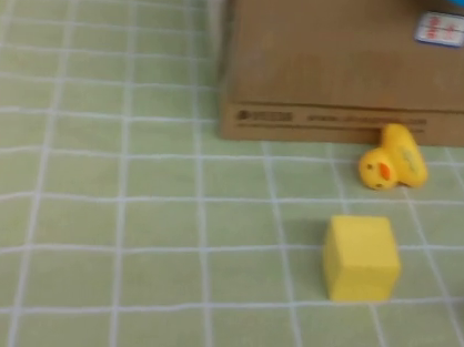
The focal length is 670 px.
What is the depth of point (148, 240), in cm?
40.9
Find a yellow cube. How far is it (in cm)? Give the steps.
Pixel: (362, 263)
Edge pixels: (361, 216), (361, 300)
Size in pixels = 300 - 216 = 84 px
Real size ~ 5.0 cm
Distance = focal length * real size / size in pixels = 670 * 5.0 / 84 = 39.9 cm
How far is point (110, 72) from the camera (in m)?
0.535
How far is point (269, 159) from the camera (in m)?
0.491
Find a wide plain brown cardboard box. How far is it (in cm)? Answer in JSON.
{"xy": [320, 60], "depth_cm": 45.8}
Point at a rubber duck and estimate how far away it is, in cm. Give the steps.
Pixel: (394, 163)
Edge pixels: (390, 124), (394, 185)
Size in pixels = sqrt((394 - 390)**2 + (185 - 124)**2) = 61 px
Real size ~ 4.4 cm
Distance = focal length * real size / size in pixels = 670 * 4.4 / 61 = 48.3 cm
